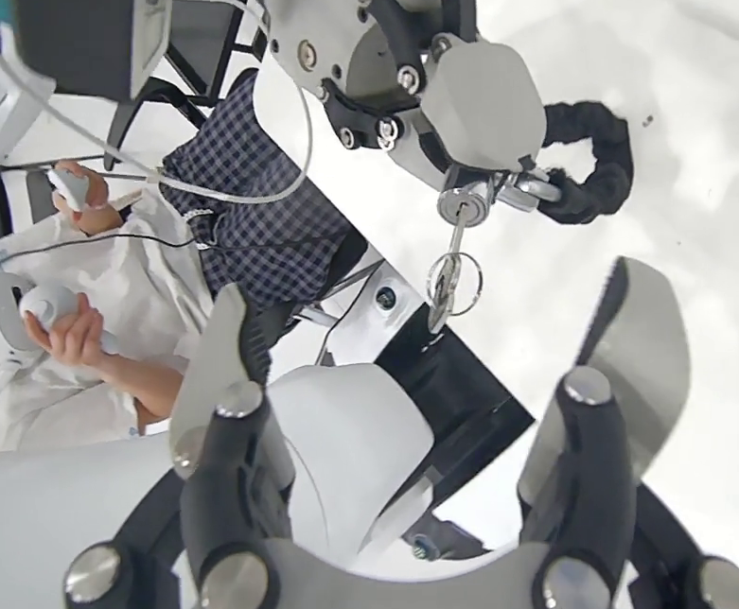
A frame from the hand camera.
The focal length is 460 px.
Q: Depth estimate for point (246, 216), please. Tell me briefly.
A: Looks like 31.3 inches.
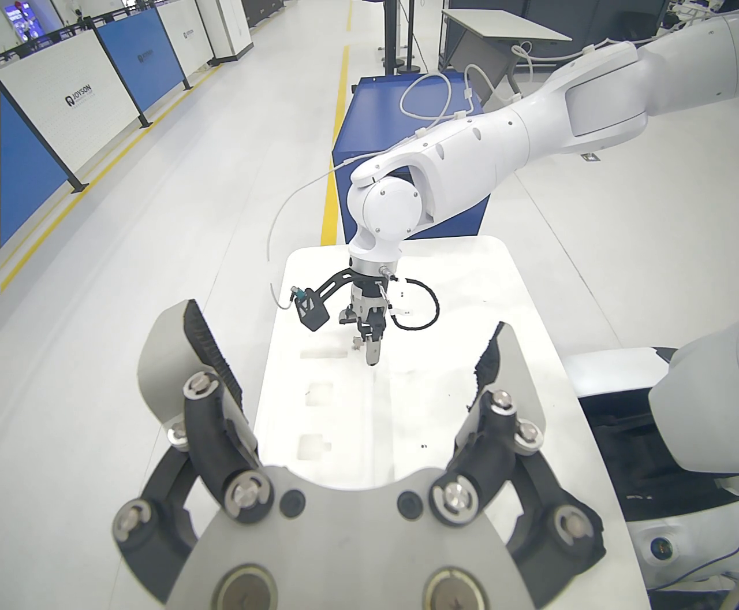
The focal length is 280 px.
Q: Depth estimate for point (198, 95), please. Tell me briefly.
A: Looks like 147.7 inches.
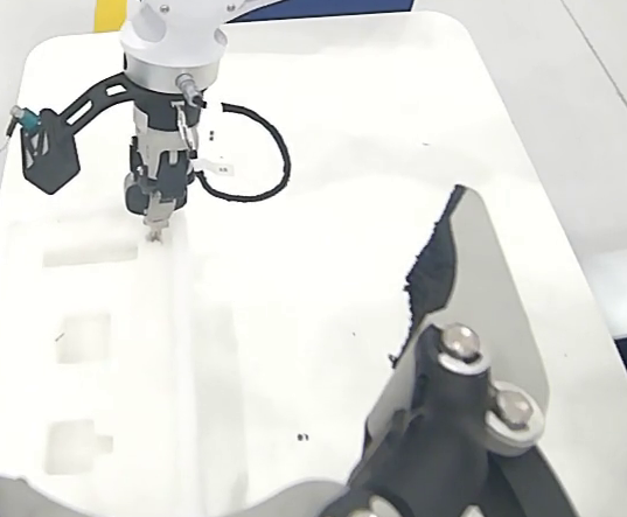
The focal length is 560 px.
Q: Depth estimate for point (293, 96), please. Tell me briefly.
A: Looks like 27.2 inches.
